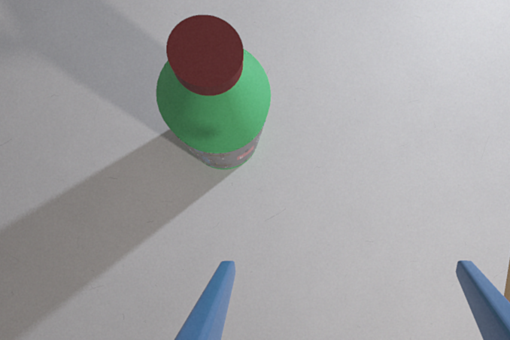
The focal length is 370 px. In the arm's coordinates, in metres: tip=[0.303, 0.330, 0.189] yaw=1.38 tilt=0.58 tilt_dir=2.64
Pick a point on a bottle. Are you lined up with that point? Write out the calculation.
Bottle: pixel (210, 72)
Where the gripper would land: (275, 223)
Offset right in the image ≈ -0.045 m
Offset up in the image ≈ 0.072 m
Image right, in the arm's axes = (cos(yaw), sin(yaw)) = (cos(1.38), sin(1.38)) = (0.190, 0.982)
Image up, in the arm's axes = (-sin(yaw), cos(yaw)) = (-0.982, 0.190)
Move = offset right × image right + offset up × image up = -0.045 × (0.190, 0.982) + 0.072 × (-0.982, 0.190) = (-0.079, -0.031) m
Target = tip + move = (0.303, 0.330) + (-0.079, -0.031) = (0.224, 0.299) m
Length of the move = √((-0.079)² + (-0.031)²) = 0.085 m
Lined up (within 0.02 m)? 0.085 ≥ 0.02, so no
